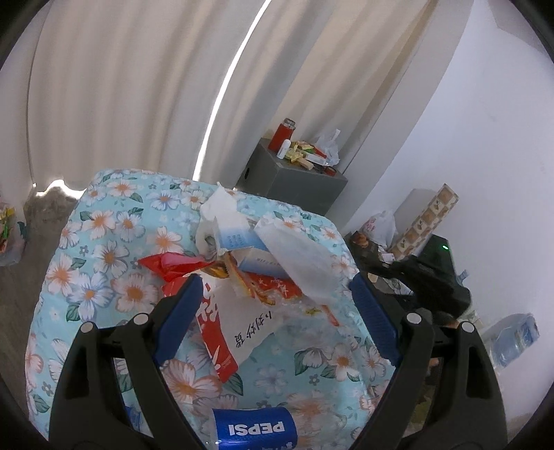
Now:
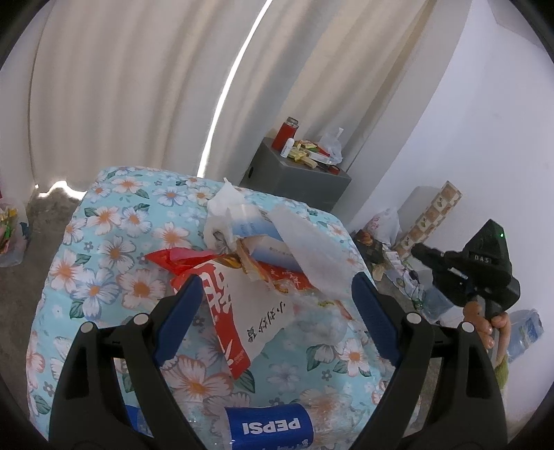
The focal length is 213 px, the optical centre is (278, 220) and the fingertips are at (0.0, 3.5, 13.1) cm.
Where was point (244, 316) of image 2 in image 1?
[231, 323]
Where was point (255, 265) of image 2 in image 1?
[241, 277]
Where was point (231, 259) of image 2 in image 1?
[219, 269]
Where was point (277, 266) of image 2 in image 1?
[265, 275]
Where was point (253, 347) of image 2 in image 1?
[240, 351]
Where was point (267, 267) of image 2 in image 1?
[255, 276]
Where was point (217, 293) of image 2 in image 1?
[204, 303]
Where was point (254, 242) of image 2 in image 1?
[241, 254]
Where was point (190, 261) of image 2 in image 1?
[181, 267]
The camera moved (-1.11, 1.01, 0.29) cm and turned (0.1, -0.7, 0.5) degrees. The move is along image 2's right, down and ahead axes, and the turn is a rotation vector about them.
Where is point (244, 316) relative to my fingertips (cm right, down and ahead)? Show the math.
Same point in image 1: (231, 323)
Lens distortion: too large to triangulate
Estimated depth ≈ 19.8 cm
Right of the camera ≈ -3.5 cm
Down from the camera ≈ 9.8 cm
From the fingertips = (right, down, depth) − fingertips = (-3.5, 9.8, 19.8) − (0.0, 3.5, 13.1) = (-3.5, 6.3, 6.7) cm
Between the fingers? no
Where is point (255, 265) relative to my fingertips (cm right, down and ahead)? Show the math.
Same point in image 1: (241, 277)
Lens distortion: too large to triangulate
Estimated depth ≈ 20.3 cm
Right of the camera = (x − centre x) × depth / focal length = (255 − 278) × 20.3 / 213 = -2.2 cm
Down from the camera = (y − centre y) × depth / focal length = (265 − 220) × 20.3 / 213 = 4.3 cm
From the fingertips = (right, down, depth) − fingertips = (-2.2, 4.3, 20.3) − (0.0, 3.5, 13.1) = (-2.2, 0.8, 7.2) cm
Between the fingers? no
